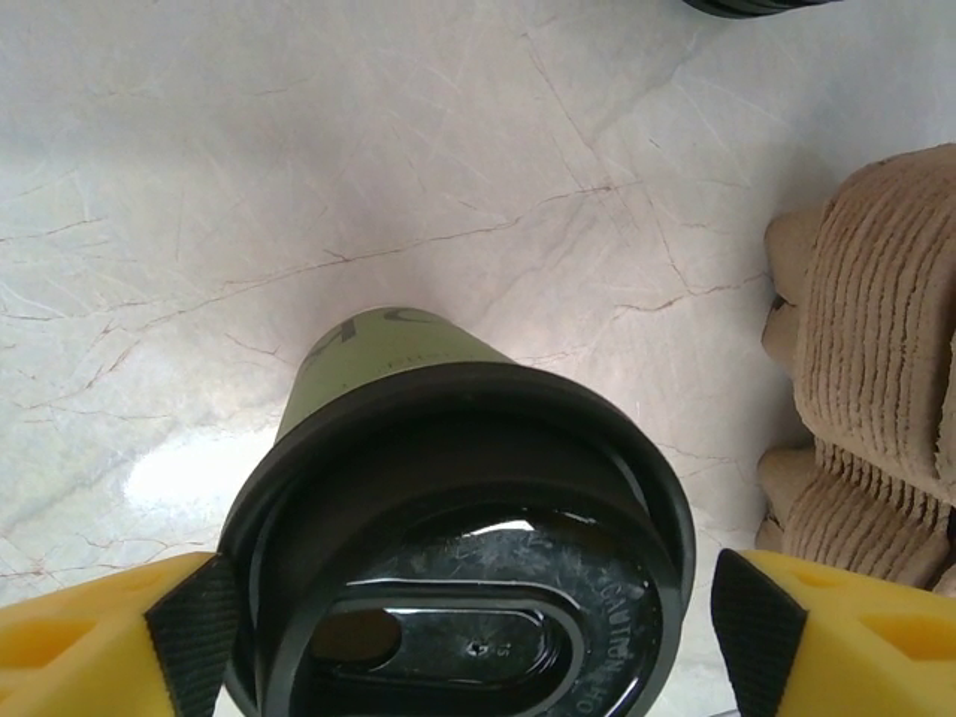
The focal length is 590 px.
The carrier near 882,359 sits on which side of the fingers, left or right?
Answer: right
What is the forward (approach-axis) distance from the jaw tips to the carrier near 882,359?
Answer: about 3.3 inches
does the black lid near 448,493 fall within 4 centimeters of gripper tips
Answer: yes
